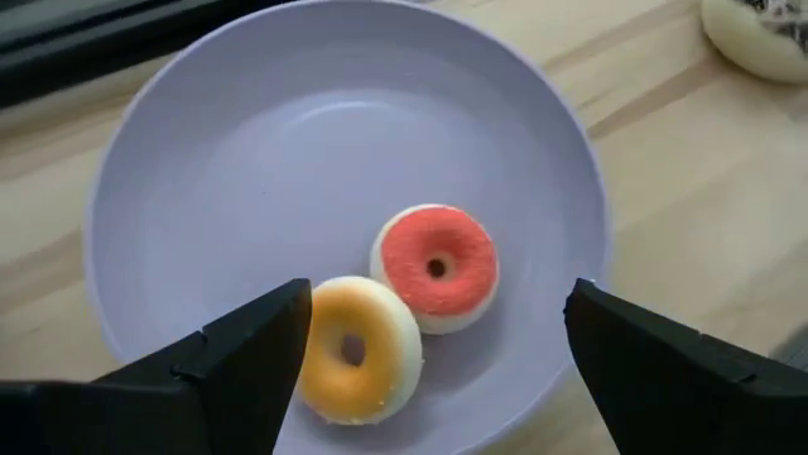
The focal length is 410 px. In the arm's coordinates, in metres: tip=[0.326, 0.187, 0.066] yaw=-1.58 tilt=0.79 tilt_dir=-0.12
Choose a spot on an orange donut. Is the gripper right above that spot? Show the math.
Orange donut: pixel (357, 346)
Going straight down, the gripper lands at: (423, 333)
Gap right in the picture ≈ -0.023 m
Gap up in the picture ≈ -0.005 m
Picture right, in the arm's axes = (cos(yaw), sin(yaw)) = (cos(-1.58), sin(-1.58)) = (-0.009, -1.000)
Picture up, in the arm's axes = (-sin(yaw), cos(yaw)) = (1.000, -0.009)
Move = gap right × picture right + gap up × picture up = -0.023 × (-0.009, -1.000) + (-0.005) × (1.000, -0.009) = (-0.005, 0.023) m
Target = tip + move = (0.326, 0.187) + (-0.005, 0.023) = (0.321, 0.210) m
Length of the move = √((-0.005)² + 0.023²) = 0.024 m
Lined up (within 0.02 m)? 0.024 ≥ 0.02, so no
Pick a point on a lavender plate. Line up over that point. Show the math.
Lavender plate: pixel (254, 140)
Going straight down, the gripper lands at: (423, 333)
Gap right in the picture ≈ -0.074 m
Gap up in the picture ≈ 0.085 m
Picture right, in the arm's axes = (cos(yaw), sin(yaw)) = (cos(-1.58), sin(-1.58)) = (-0.009, -1.000)
Picture up, in the arm's axes = (-sin(yaw), cos(yaw)) = (1.000, -0.009)
Move = gap right × picture right + gap up × picture up = -0.074 × (-0.009, -1.000) + 0.085 × (1.000, -0.009) = (0.086, 0.073) m
Target = tip + move = (0.326, 0.187) + (0.086, 0.073) = (0.412, 0.260) m
Length of the move = √(0.086² + 0.073²) = 0.113 m
Lined up already (within 0.02 m)? 0.113 ≥ 0.02, so no
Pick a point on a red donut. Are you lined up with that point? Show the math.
Red donut: pixel (438, 263)
Going straight down, the gripper lands at: (423, 333)
Gap right in the picture ≈ 0.006 m
Gap up in the picture ≈ 0.025 m
Picture right, in the arm's axes = (cos(yaw), sin(yaw)) = (cos(-1.58), sin(-1.58)) = (-0.009, -1.000)
Picture up, in the arm's axes = (-sin(yaw), cos(yaw)) = (1.000, -0.009)
Move = gap right × picture right + gap up × picture up = 0.006 × (-0.009, -1.000) + 0.025 × (1.000, -0.009) = (0.025, -0.006) m
Target = tip + move = (0.326, 0.187) + (0.025, -0.006) = (0.351, 0.181) m
Length of the move = √(0.025² + (-0.006)²) = 0.026 m
Lined up (within 0.02 m)? 0.026 ≥ 0.02, so no
